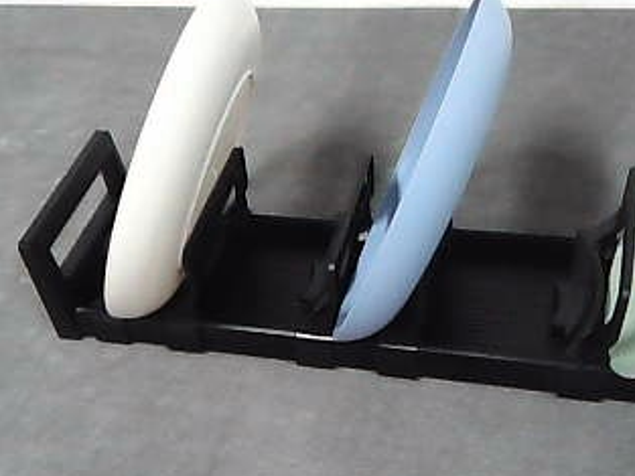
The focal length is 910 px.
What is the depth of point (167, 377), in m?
0.555
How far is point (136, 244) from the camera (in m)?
0.462
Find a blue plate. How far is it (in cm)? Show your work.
Position in the image: (453, 120)
Opposite edges: (361, 338), (503, 6)
Size in the image = sqrt((503 - 361)^2 + (338 - 6)^2) = 361 px
Real size ≈ 17.0 cm
Distance = focal length * real size / size in the image = 910 * 17.0 / 361 = 42.9 cm
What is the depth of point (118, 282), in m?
0.479
